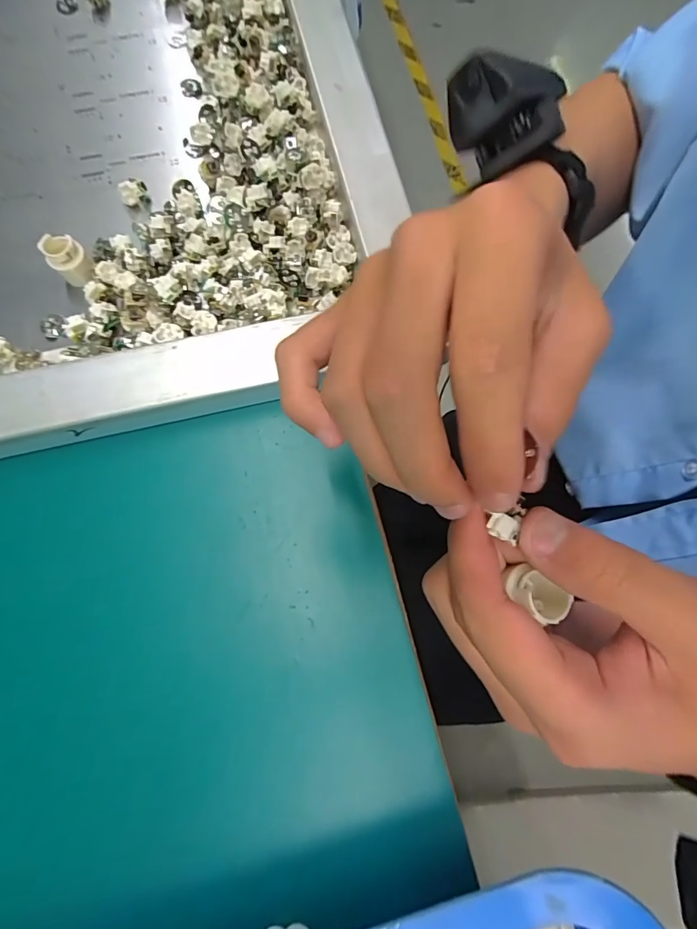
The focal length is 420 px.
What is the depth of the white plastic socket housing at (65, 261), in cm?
25.2
